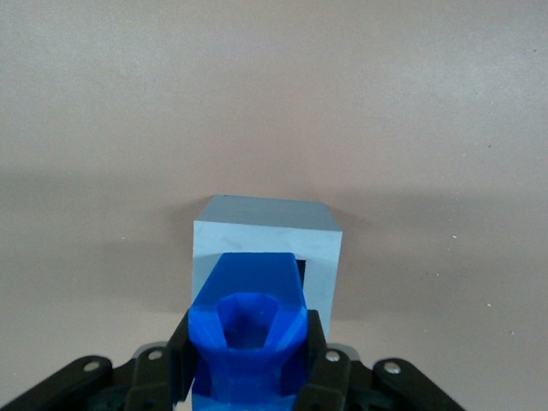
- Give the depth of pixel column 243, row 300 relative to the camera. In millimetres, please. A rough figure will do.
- Around 143 mm
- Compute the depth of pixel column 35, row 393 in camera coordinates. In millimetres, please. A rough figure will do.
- Around 90 mm
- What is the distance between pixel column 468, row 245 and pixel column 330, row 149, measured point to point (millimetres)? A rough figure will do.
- Around 152 mm
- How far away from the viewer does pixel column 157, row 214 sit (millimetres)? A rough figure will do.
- Around 276 mm
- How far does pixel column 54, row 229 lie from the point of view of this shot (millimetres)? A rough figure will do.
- Around 276 mm
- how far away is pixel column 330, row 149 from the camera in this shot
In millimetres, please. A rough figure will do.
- Around 268 mm
